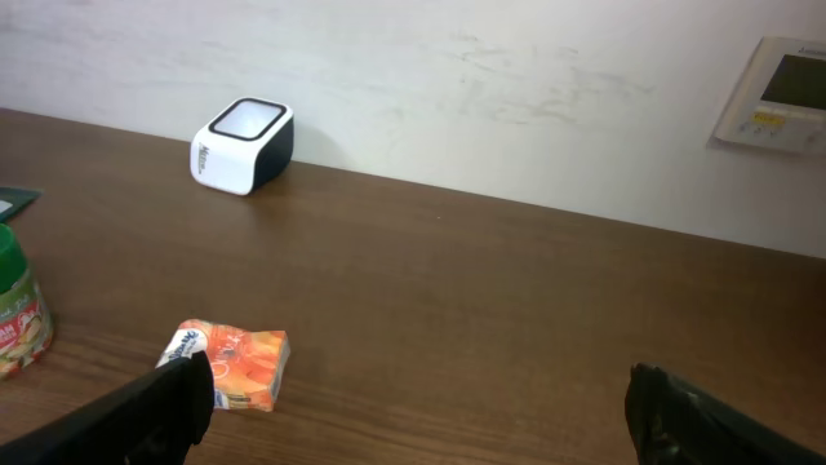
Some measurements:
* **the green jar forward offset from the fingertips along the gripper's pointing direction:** 14.3 centimetres
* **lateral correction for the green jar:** left
